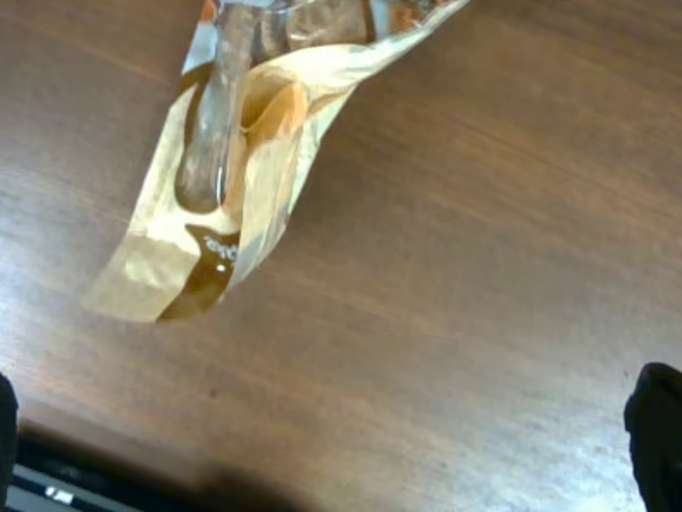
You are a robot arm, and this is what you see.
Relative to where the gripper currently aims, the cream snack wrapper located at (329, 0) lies 0.7 cm to the left and 4.6 cm up.
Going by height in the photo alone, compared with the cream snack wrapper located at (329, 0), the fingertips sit lower.
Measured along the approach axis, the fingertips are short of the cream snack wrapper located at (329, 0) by 16.6 cm.
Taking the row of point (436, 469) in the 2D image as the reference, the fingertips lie above it.
